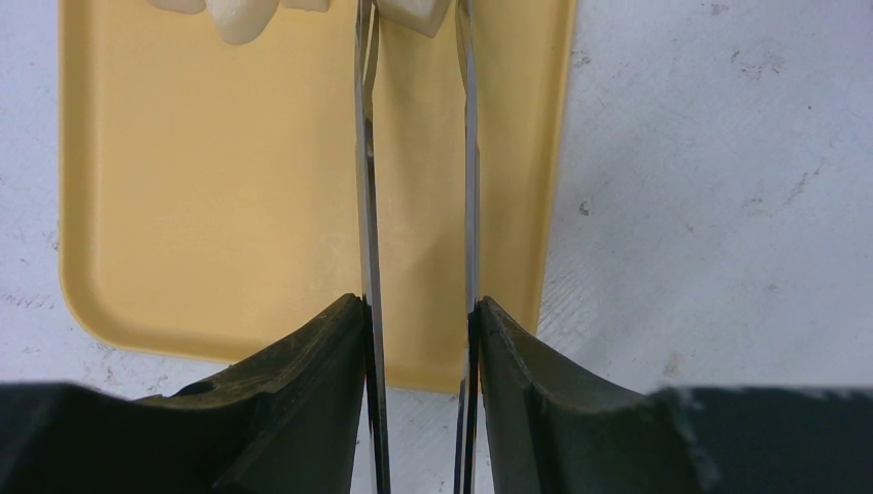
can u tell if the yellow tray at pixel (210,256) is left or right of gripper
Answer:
left
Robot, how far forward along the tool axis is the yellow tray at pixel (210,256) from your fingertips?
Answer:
approximately 0.049 m
